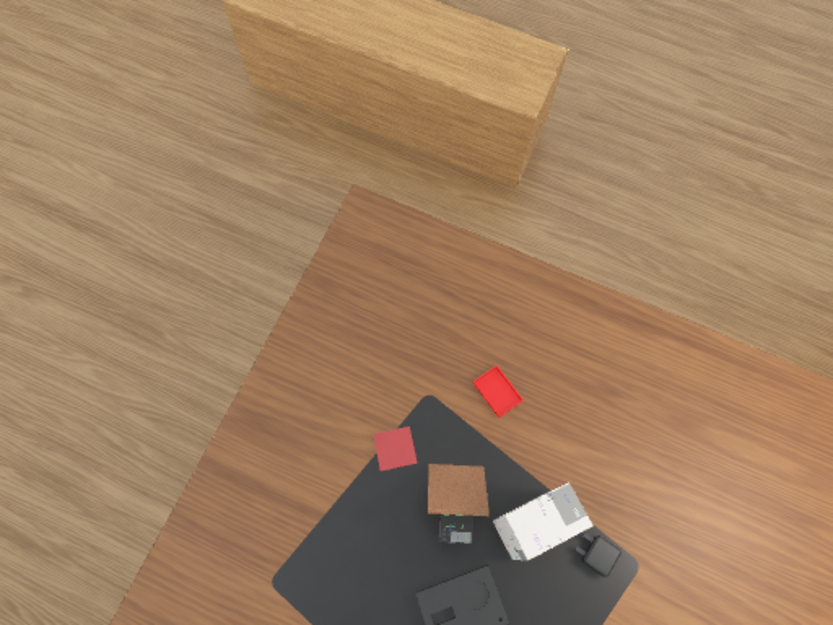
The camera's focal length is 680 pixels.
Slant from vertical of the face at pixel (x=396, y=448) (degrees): 90°
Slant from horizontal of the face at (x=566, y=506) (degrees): 0°
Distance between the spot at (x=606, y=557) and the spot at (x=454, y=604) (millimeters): 219 mm
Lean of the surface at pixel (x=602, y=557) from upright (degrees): 90°
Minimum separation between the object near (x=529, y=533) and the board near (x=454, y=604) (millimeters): 35 mm
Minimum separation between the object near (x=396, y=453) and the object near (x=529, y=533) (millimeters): 136 mm
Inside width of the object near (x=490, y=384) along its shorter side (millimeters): 42 mm
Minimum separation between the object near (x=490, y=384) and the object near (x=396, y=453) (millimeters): 118 mm
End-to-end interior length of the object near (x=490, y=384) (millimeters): 63 mm
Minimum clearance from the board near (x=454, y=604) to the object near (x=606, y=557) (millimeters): 122 mm
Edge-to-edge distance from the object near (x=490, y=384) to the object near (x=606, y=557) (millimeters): 200 mm
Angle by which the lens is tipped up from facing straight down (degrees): 20°
